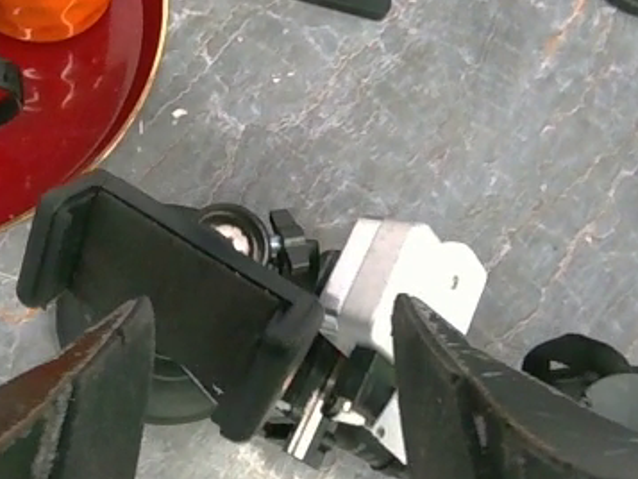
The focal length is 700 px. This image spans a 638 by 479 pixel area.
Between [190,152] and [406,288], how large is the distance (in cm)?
21.5

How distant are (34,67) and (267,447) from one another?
236mm

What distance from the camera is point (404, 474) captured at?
0.30m

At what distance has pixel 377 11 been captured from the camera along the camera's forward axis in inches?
17.66

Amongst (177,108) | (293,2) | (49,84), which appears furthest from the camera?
(293,2)

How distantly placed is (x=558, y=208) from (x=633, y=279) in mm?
70

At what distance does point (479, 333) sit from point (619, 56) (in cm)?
24.8

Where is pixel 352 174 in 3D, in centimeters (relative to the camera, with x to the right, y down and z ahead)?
(2.0, -3.9, 42.1)

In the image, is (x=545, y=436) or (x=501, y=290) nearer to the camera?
(x=545, y=436)

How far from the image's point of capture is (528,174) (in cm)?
46.6

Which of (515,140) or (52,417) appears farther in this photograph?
(515,140)

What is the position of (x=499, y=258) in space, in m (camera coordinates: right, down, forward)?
(0.112, 0.012, 0.443)

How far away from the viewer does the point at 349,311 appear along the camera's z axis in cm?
20.8

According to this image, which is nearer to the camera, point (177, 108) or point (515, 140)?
point (177, 108)

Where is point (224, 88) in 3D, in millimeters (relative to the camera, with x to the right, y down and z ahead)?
(-55, -88, 405)

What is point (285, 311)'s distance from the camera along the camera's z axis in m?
0.17

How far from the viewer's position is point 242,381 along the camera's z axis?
179mm

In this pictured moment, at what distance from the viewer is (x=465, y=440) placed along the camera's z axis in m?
0.09

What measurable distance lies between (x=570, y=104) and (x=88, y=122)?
326 mm

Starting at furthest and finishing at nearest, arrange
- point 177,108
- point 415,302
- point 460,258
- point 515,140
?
point 515,140
point 177,108
point 460,258
point 415,302

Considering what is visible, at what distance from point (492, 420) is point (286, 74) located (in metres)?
0.36

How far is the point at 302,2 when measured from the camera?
0.44m

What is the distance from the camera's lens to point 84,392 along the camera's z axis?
96 millimetres
